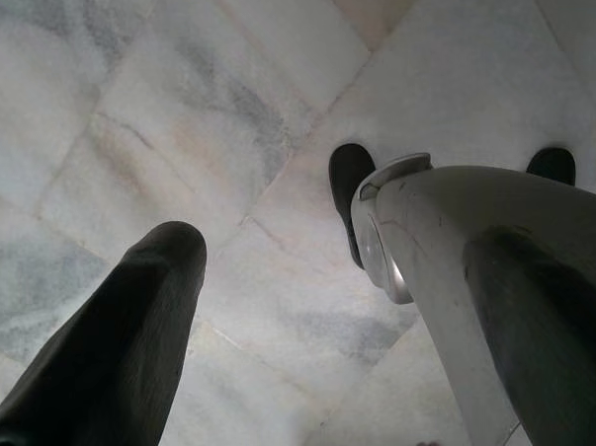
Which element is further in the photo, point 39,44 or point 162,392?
point 39,44

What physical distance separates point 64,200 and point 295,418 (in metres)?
0.503

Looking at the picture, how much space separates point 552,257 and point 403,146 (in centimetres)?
51.8

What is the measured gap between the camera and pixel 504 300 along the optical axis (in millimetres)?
78

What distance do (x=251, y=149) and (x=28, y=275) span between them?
0.410 metres

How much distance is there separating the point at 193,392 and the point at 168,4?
593 mm

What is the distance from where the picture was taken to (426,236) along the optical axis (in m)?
0.147

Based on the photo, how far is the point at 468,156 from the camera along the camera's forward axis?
0.567 meters

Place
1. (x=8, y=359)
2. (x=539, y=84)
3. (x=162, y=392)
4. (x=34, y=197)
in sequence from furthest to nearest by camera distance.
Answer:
(x=8, y=359) > (x=34, y=197) > (x=539, y=84) > (x=162, y=392)

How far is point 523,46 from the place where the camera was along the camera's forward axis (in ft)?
1.761

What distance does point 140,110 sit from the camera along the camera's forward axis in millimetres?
575

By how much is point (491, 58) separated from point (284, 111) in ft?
0.969

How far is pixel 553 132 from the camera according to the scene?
55.5 cm

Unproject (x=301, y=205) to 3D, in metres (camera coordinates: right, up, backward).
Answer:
(0.005, 0.025, -0.593)

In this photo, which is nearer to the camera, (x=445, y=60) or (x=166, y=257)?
(x=166, y=257)

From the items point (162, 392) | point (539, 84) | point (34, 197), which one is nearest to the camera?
point (162, 392)

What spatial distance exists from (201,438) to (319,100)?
1.917 feet

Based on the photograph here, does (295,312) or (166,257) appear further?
(295,312)

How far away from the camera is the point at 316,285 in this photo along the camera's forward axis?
616 mm

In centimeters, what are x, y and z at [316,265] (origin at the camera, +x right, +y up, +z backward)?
(2.8, -6.6, -61.0)

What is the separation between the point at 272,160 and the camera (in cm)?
58.1

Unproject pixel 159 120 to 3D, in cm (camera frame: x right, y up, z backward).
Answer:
(-19.9, 14.7, -57.7)

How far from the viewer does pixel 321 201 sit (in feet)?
1.936
